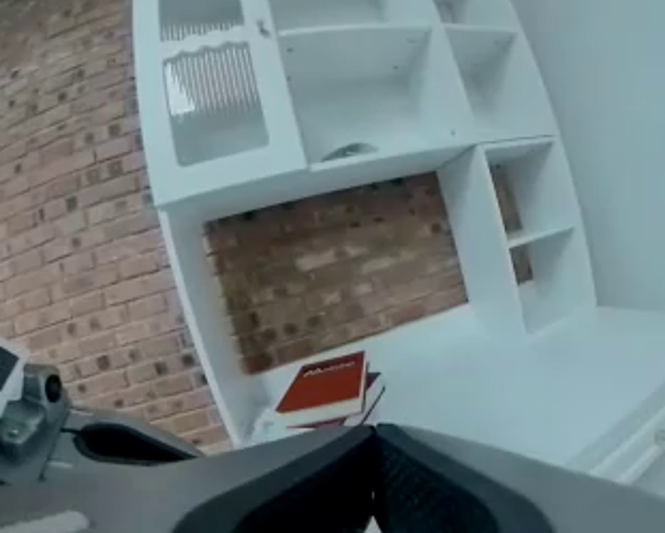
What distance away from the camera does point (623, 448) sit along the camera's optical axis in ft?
1.09

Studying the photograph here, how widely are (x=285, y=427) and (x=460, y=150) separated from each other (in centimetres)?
72.1

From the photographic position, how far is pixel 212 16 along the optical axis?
0.59 meters

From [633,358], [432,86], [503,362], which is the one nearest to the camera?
[633,358]

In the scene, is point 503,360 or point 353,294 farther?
point 353,294

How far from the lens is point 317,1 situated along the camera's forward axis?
0.84 metres

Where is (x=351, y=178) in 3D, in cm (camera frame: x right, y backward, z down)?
(4.6, -79.0, -22.0)

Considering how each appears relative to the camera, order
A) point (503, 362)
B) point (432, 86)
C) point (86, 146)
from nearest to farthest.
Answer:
point (503, 362) → point (432, 86) → point (86, 146)

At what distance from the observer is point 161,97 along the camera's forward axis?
1.866 ft

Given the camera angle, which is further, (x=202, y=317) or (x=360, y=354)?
(x=360, y=354)

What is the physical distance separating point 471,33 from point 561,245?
2.120ft

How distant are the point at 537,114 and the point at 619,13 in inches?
17.54

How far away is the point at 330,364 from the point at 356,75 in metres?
0.79

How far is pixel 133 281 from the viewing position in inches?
33.77

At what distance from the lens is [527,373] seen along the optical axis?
561mm

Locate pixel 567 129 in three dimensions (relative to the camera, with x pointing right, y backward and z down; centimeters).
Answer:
(81.6, -90.7, -49.3)

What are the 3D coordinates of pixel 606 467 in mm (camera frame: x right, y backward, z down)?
(393, -326, 303)

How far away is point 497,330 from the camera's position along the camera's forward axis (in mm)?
795

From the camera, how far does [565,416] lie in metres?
0.39

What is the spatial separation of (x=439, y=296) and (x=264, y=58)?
2.658ft

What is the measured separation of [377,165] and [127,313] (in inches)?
31.01

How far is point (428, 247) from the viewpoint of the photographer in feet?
3.21

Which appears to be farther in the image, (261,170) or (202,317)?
(202,317)
